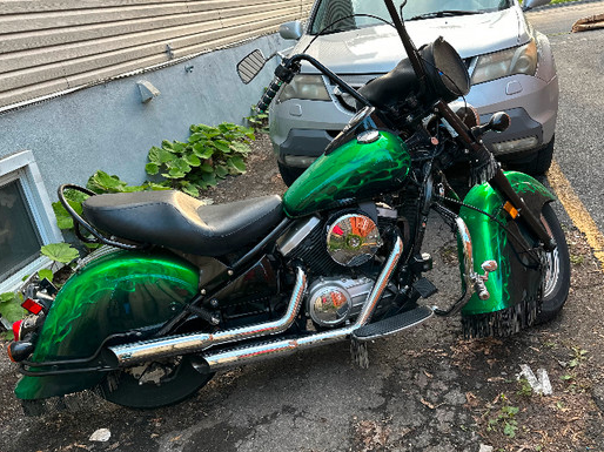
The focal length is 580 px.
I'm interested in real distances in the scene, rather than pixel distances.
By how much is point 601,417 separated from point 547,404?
22 centimetres

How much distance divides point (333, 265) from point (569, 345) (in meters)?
1.32

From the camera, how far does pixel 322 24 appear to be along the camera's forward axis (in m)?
5.74

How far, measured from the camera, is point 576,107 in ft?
23.2

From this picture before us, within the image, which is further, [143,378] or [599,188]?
[599,188]

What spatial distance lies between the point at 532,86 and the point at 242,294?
2884 millimetres

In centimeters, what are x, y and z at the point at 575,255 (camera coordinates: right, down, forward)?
(182, 20, 385)

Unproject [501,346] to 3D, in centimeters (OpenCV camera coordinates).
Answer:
(106, 65, 308)

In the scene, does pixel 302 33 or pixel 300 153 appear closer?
pixel 300 153

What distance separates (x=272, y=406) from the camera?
2.96m

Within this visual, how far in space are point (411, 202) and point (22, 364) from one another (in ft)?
6.57

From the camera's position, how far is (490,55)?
4.37m

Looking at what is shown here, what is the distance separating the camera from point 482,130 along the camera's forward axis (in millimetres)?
2773

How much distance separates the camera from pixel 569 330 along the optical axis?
3.12 metres

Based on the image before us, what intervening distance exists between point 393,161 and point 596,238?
2146 millimetres

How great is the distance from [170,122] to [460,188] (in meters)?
4.17

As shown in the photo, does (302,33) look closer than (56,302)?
No

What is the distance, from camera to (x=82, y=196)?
15.7 ft

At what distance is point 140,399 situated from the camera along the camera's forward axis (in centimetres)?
297

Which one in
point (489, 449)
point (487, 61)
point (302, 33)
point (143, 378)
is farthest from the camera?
point (302, 33)

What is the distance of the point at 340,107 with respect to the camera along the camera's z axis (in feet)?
14.7

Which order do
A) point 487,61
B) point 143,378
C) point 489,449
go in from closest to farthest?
point 489,449
point 143,378
point 487,61

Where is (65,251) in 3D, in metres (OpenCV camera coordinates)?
(-1.74, 0.19, 4.26)
